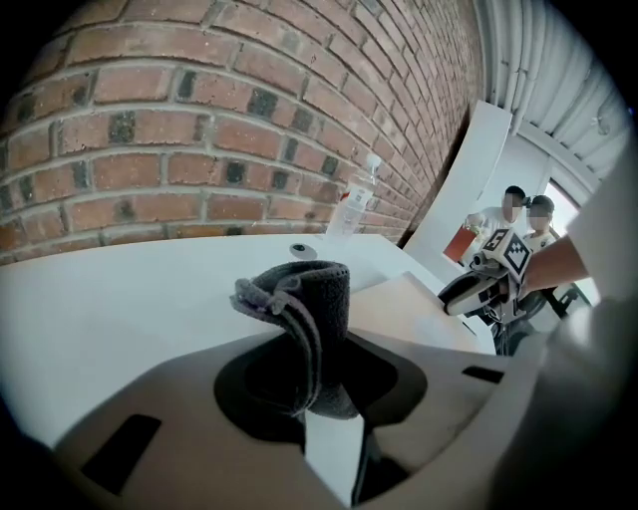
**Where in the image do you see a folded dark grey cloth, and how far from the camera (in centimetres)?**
<304, 320>, 7.4 cm

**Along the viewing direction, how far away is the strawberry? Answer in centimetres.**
I can't find the strawberry in this picture.

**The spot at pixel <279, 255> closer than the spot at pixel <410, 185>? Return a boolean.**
True

